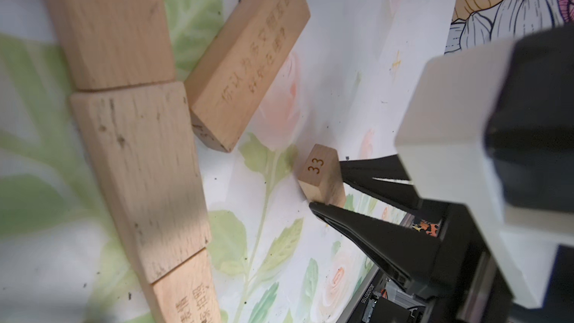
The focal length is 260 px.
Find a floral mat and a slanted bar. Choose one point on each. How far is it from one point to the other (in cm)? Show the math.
Floral mat: at (260, 278), depth ≈ 17.1 cm
Slanted bar: at (248, 57), depth ≈ 9.8 cm
Offset across the image ≈ 10.1 cm
Depth offset = 17.1 - 9.8 = 7.3 cm
Straight-line distance = √(offset across the image² + depth offset²) = √(10.1² + 7.3²) = 12.5 cm
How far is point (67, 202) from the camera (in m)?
0.078
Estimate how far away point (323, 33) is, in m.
0.155
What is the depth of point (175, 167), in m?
0.086
